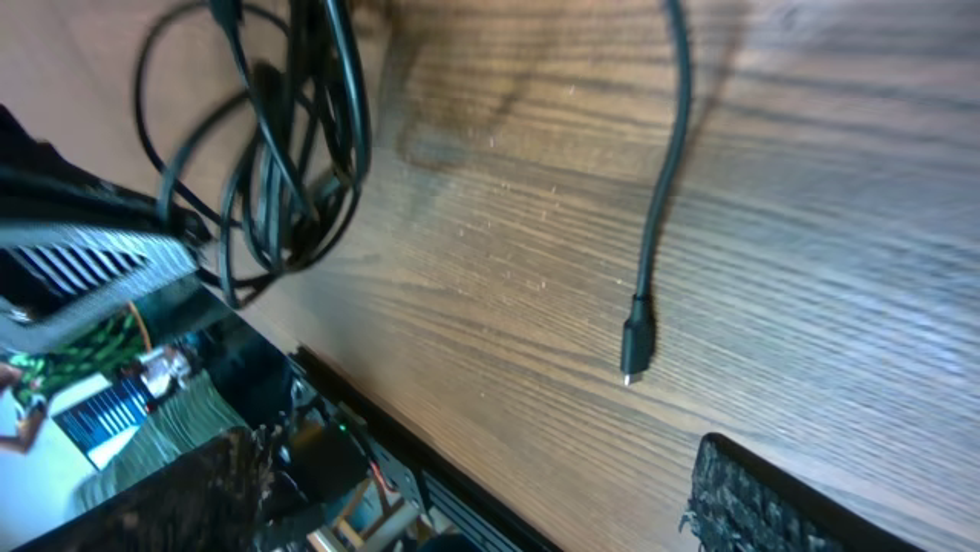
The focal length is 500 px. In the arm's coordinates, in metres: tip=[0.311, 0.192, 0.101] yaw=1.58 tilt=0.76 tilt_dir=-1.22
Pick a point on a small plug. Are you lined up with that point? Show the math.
Small plug: at (640, 324)
Spot straight below the gripper: (716, 225)
Error right in the picture: about -0.014 m
Error up in the picture: about -0.051 m
Picture right, in the arm's axes = (cos(yaw), sin(yaw)) = (cos(1.58), sin(1.58)) = (-0.009, 1.000)
Picture up, in the arm's axes = (-sin(yaw), cos(yaw)) = (-1.000, -0.009)
Move = error right * picture right + error up * picture up = -0.014 * (-0.009, 1.000) + (-0.051) * (-1.000, -0.009) = (0.051, -0.014) m
Goal = tip + move = (0.311, 0.192) + (0.051, -0.014) = (0.362, 0.178) m
Length of the move = sqrt(0.051^2 + (-0.014)^2) = 0.053 m
Lined up (within 0.02 m)? 0.053 >= 0.02, so no
